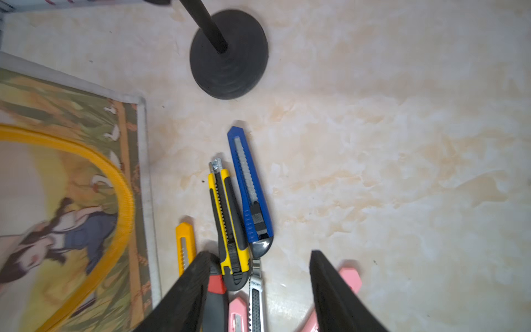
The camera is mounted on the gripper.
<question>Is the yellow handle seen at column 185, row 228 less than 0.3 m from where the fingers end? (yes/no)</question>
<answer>Yes.</answer>
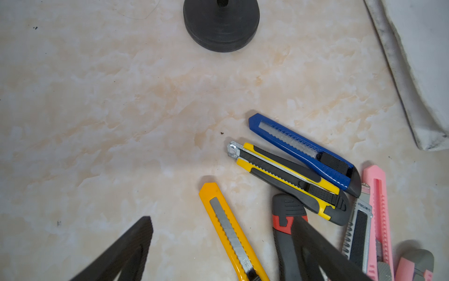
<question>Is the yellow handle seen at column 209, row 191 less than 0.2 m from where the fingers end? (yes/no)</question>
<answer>Yes.</answer>
